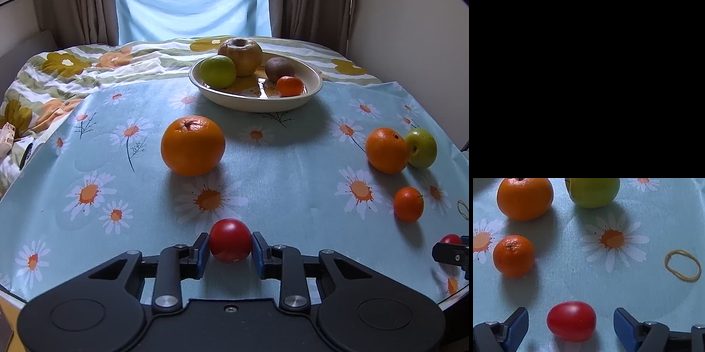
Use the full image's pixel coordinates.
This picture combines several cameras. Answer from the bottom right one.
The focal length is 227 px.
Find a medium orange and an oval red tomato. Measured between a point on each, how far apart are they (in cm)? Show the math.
Medium orange: at (525, 194), depth ≈ 20.2 cm
Oval red tomato: at (571, 321), depth ≈ 12.9 cm
Difference in the image plane ≈ 10.5 cm
Depth difference = 20.2 − 12.9 = 7.3 cm
Total distance = √(difference in the image plane² + depth difference²) = √(10.5² + 7.3²) = 12.8 cm
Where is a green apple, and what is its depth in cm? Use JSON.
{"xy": [592, 182], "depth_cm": 19.9}
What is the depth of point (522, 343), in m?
0.162
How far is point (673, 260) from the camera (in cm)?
19.0
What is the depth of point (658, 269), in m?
0.188
